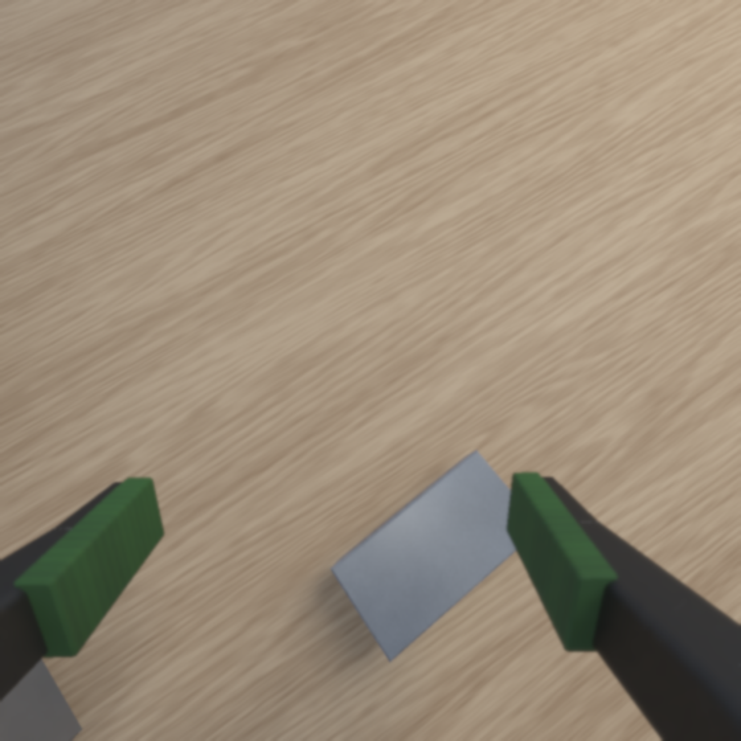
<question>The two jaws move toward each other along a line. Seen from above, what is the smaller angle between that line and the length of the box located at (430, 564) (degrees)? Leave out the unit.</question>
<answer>36</answer>
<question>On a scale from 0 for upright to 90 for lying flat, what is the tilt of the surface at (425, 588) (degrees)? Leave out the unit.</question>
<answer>90</answer>
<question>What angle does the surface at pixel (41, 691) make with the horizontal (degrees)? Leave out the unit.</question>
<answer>90</answer>
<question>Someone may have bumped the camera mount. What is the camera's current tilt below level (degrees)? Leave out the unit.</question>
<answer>71</answer>
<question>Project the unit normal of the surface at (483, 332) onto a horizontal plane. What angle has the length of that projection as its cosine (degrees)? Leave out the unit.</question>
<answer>90</answer>
